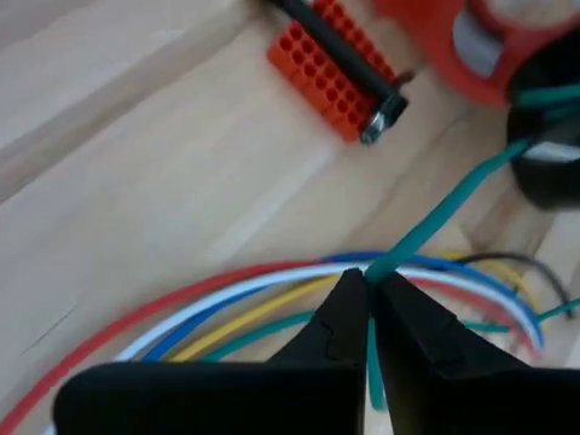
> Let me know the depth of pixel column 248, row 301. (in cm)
18.3
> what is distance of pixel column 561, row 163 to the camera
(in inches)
9.6
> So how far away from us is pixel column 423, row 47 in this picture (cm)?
23.3
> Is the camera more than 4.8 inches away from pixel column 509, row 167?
yes
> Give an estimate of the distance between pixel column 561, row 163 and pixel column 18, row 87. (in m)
0.294
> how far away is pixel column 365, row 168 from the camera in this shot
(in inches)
8.5
